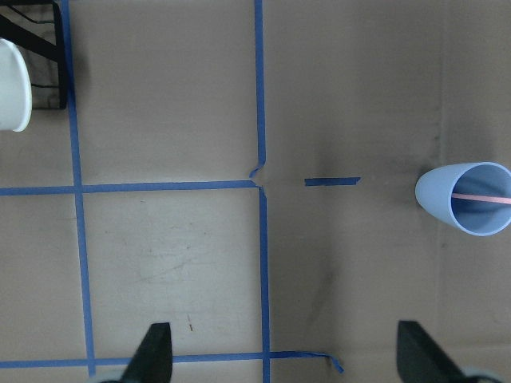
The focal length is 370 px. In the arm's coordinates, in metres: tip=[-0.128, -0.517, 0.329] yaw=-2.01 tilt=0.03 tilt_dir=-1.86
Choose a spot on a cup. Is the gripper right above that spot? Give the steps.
Cup: pixel (466, 199)
Spot straight below the gripper: (260, 211)
Error right in the image ≈ 0.262 m
Error up in the image ≈ 0.015 m
Image right, in the arm's axes = (cos(yaw), sin(yaw)) = (cos(-2.01), sin(-2.01)) = (-0.425, -0.905)
Image up, in the arm's axes = (-sin(yaw), cos(yaw)) = (0.905, -0.425)
Move = error right · image right + error up · image up = 0.262 · (-0.425, -0.905) + 0.015 · (0.905, -0.425) = (-0.098, -0.243) m
New position = tip + move = (-0.128, -0.517) + (-0.098, -0.243) = (-0.226, -0.760) m
Length of the move = √((-0.098)² + (-0.243)²) = 0.262 m
Lined up (within 0.02 m)? 0.262 ≥ 0.02, so no
